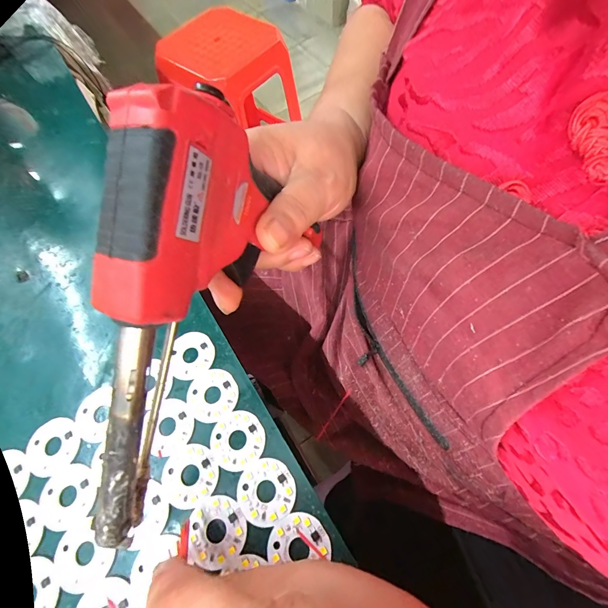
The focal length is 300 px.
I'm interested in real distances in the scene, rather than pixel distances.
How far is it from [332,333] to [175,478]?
174 mm

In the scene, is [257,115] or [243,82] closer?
[243,82]

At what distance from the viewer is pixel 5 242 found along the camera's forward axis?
9.86 inches

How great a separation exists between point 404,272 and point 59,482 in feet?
0.75

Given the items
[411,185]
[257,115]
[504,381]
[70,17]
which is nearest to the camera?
[504,381]

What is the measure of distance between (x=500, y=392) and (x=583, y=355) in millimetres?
35

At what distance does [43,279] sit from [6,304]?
1.13 inches

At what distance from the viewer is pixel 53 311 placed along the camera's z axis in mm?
220

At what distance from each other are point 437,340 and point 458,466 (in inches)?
4.14

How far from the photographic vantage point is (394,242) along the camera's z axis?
6.88 inches

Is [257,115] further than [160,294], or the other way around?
[257,115]

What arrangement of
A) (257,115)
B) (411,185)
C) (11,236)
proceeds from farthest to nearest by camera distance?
(257,115)
(11,236)
(411,185)

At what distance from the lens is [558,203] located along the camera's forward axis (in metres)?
0.13

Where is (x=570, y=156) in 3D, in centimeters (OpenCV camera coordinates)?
(10.4, -5.8, 11.9)

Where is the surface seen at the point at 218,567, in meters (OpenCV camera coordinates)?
(-0.043, 0.132, 0.152)

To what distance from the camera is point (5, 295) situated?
8.99 inches

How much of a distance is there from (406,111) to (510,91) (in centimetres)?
5.7

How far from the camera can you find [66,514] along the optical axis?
0.17 meters

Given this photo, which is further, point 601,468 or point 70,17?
point 70,17

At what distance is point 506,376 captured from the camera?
0.421ft

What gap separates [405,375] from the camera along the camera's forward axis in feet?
0.71

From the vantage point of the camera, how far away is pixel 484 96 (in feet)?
0.42

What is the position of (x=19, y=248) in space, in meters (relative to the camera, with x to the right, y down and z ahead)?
(-0.229, -0.045, 0.245)
